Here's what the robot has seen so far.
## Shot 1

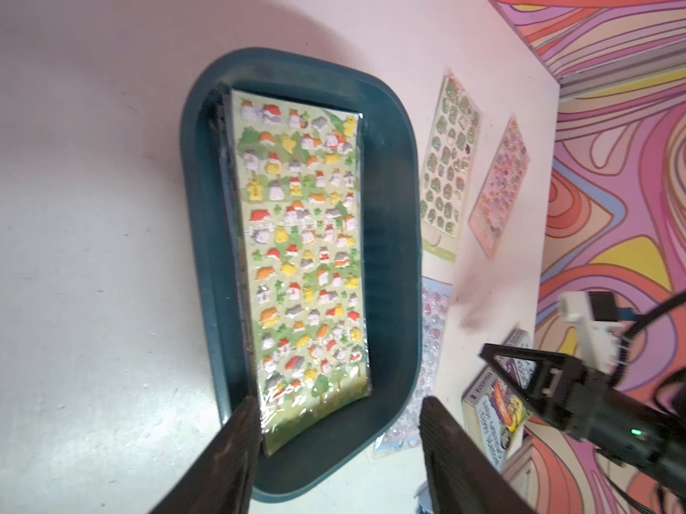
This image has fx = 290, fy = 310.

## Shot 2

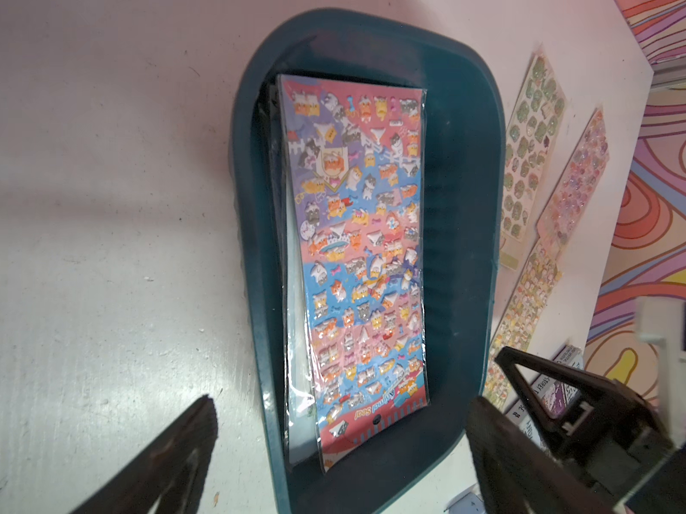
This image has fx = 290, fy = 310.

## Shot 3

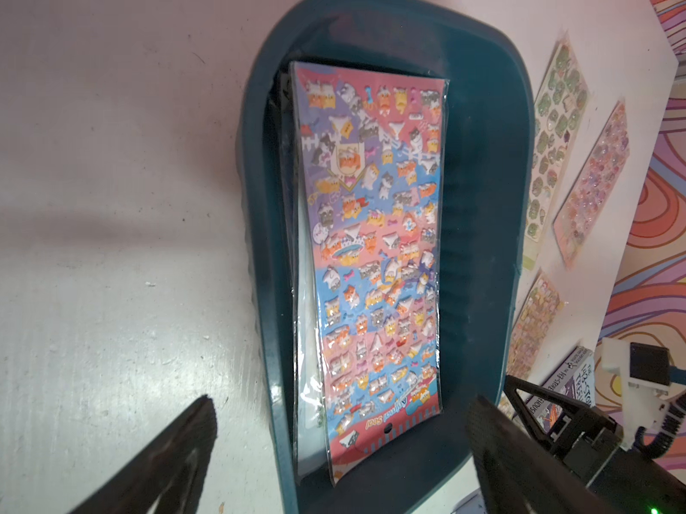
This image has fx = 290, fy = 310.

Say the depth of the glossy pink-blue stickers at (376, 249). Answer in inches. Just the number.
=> 6.6
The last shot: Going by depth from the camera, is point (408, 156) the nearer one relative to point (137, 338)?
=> No
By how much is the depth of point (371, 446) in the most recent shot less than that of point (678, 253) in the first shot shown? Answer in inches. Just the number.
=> 11.6
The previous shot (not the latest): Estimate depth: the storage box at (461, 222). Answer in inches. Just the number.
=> 8.4
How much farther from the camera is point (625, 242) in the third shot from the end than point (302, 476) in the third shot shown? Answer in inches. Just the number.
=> 14.6
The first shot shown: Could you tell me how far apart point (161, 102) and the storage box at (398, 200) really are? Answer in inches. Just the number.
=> 6.8
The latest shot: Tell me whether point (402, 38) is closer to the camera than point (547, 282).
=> Yes
